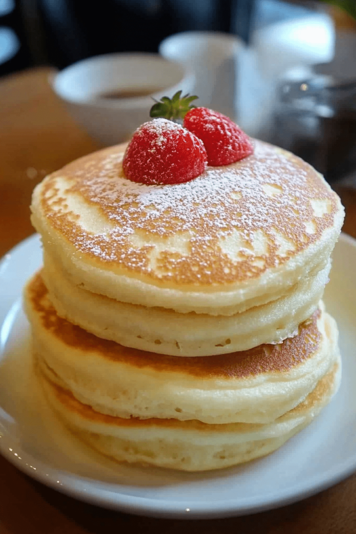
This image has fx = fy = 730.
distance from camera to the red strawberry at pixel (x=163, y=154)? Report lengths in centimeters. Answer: Around 27.2 centimeters.
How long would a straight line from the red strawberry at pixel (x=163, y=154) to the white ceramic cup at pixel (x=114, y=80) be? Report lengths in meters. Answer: Around 0.255 meters.
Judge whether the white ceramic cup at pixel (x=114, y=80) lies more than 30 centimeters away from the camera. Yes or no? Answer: Yes.
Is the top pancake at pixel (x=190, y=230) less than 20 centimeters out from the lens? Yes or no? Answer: No.
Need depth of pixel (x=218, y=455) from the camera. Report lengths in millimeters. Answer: Around 256 millimeters.
